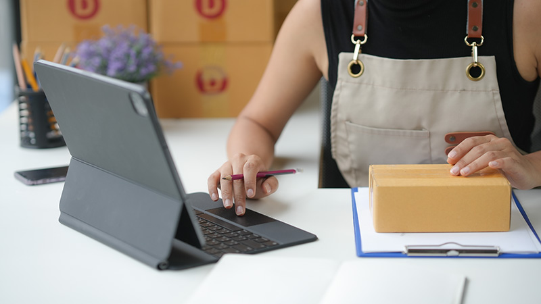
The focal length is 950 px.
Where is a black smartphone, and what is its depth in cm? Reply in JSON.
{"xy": [42, 175], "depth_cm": 154.8}
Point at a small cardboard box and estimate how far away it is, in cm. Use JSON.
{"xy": [437, 199], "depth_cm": 123.8}
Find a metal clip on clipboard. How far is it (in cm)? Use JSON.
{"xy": [452, 250], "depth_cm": 118.9}
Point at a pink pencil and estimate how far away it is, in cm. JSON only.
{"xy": [264, 173], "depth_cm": 141.3}
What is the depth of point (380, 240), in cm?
122.6
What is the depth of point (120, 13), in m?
2.07
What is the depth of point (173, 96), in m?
2.08
